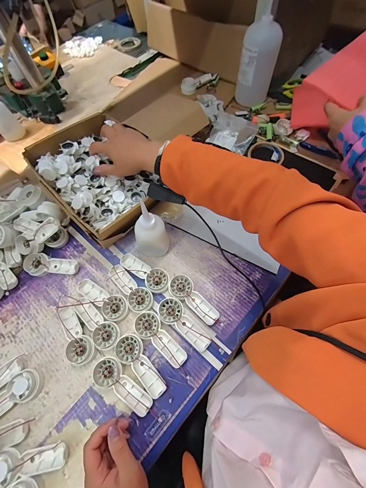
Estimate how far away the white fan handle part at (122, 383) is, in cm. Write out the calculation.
Endpoints: (96, 364), (152, 405)
True size: about 11.5 cm
Apparent size = sqrt((152 - 96)^2 + (405 - 364)^2) = 69 px
Focal length: about 220 px
Depth = focal length * true size / apparent size = 220 * 11.5 / 69 = 36.7 cm
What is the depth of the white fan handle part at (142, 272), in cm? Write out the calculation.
Endpoints: (125, 254), (167, 290)
True size: about 11.3 cm
Apparent size = sqrt((167 - 125)^2 + (290 - 254)^2) = 55 px
Depth = focal length * true size / apparent size = 220 * 11.3 / 55 = 45.2 cm
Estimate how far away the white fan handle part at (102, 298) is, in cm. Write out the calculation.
Endpoints: (85, 279), (124, 317)
True size: about 10.7 cm
Apparent size = sqrt((124 - 85)^2 + (317 - 279)^2) = 54 px
Depth = focal length * true size / apparent size = 220 * 10.7 / 54 = 43.6 cm
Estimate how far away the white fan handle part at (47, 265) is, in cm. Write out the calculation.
Endpoints: (22, 265), (78, 263)
True size: about 11.7 cm
Apparent size = sqrt((78 - 22)^2 + (265 - 263)^2) = 56 px
Depth = focal length * true size / apparent size = 220 * 11.7 / 56 = 46.0 cm
